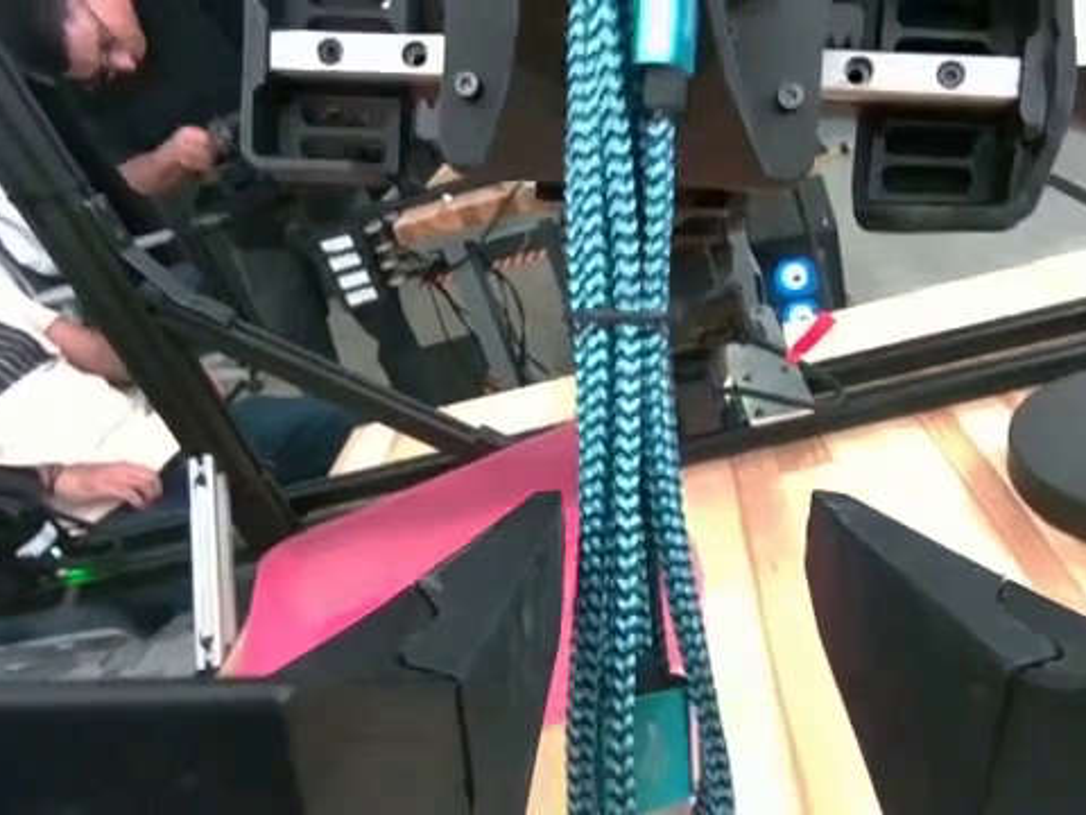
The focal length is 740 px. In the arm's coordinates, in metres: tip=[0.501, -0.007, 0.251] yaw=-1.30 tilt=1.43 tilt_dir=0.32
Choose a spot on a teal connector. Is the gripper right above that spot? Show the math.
Teal connector: pixel (661, 35)
Going straight down, the gripper lands at: (699, 528)
Offset right in the picture ≈ 0.013 m (measured parallel to the ground, though from here the point appears left of the landing spot)
Offset up in the picture ≈ 0.025 m
Picture right, in the arm's axes = (cos(yaw), sin(yaw)) = (cos(-1.30), sin(-1.30)) = (0.267, -0.964)
Picture up, in the arm's axes = (-sin(yaw), cos(yaw)) = (0.964, 0.267)
Move = offset right * picture right + offset up * picture up = 0.013 * (0.267, -0.964) + 0.025 * (0.964, 0.267) = (0.028, -0.006) m
New position = tip + move = (0.501, -0.007) + (0.028, -0.006) = (0.529, -0.013) m
Distance to move = sqrt(0.028^2 + (-0.006)^2) = 0.029 m
Lined up (within 0.02 m)? 0.029 >= 0.02, so no
